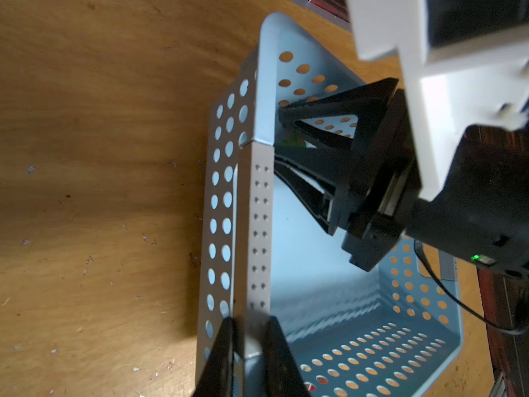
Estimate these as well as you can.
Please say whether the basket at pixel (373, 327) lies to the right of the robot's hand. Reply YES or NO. YES
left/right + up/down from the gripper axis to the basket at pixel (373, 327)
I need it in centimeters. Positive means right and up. [14.4, -13.9]
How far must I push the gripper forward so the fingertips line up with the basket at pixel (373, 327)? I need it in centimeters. 9.5
